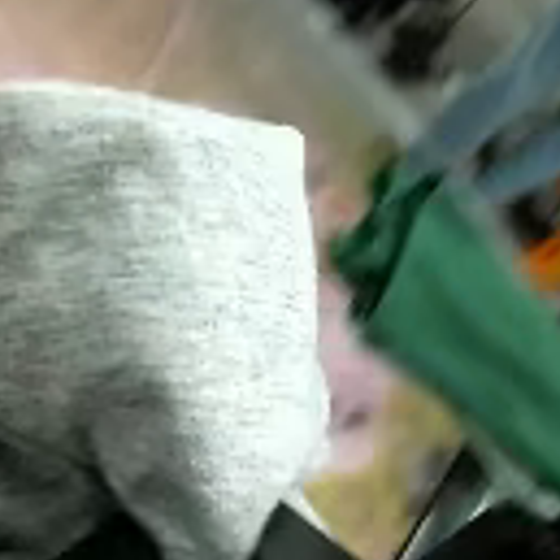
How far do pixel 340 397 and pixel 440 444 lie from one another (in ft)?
0.39

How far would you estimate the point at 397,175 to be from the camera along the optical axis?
99.2 cm

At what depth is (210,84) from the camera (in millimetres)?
883

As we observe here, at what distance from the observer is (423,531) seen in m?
0.81

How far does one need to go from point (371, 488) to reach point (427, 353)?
0.13 metres

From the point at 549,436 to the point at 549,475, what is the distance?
1.39 inches

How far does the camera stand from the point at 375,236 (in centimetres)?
87.2

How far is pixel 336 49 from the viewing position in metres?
1.07

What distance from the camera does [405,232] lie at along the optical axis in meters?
0.88

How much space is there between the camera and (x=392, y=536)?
776mm

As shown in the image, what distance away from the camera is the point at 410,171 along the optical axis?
1015 millimetres

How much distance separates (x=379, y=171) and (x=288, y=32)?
0.16 meters

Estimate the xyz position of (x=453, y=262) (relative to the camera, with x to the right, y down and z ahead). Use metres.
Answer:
(0.148, -0.014, 0.908)

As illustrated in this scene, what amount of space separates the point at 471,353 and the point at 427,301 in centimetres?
6.2

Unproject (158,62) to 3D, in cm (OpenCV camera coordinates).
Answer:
(-9.7, -17.3, 84.4)

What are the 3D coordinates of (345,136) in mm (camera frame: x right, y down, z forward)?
(60, -133, 996)

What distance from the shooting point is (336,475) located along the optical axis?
0.76 metres

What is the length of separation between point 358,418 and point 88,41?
354 mm
